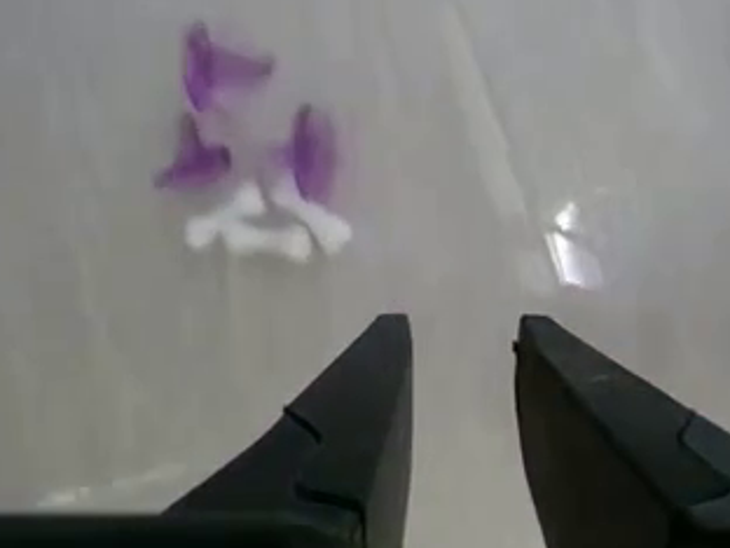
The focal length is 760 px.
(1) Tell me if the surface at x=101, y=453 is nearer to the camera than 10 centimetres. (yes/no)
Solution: No
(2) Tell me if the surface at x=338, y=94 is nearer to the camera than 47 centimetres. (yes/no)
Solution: Yes
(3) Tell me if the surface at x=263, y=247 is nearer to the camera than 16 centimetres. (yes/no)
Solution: No
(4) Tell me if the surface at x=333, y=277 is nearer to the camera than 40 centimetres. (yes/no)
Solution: Yes
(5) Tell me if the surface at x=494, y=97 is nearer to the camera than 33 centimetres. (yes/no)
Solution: Yes
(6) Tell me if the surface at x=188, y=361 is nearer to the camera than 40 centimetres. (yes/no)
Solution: Yes
